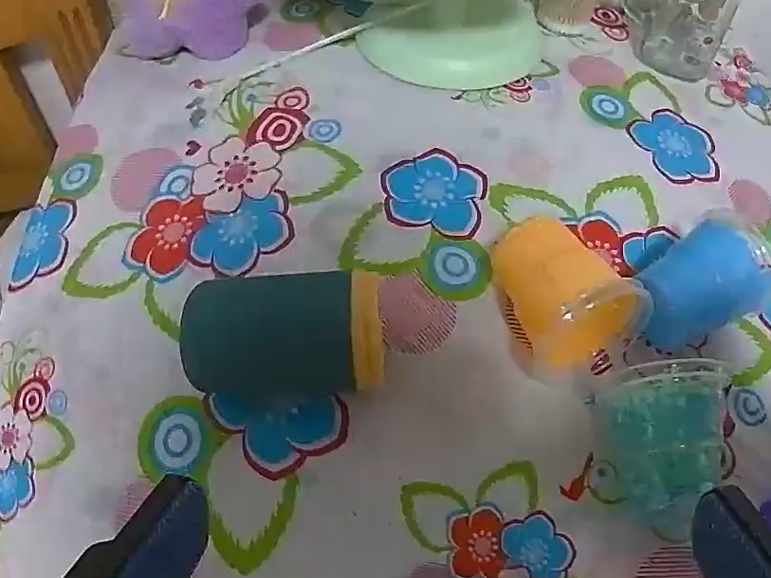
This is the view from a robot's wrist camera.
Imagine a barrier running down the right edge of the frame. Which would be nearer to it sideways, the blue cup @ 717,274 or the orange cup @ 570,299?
the blue cup
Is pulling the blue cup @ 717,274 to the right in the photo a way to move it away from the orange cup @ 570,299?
yes
